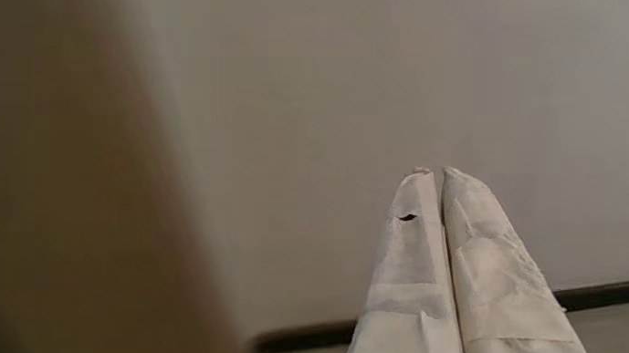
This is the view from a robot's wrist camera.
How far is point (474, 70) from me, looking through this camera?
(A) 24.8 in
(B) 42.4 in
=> A
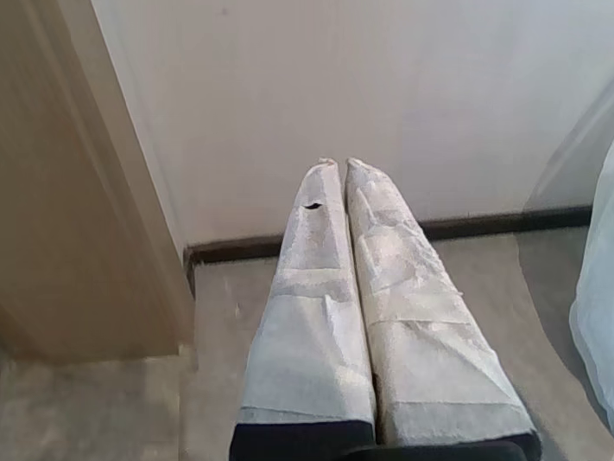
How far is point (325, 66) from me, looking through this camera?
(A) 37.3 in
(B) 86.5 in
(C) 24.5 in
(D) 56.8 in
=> C
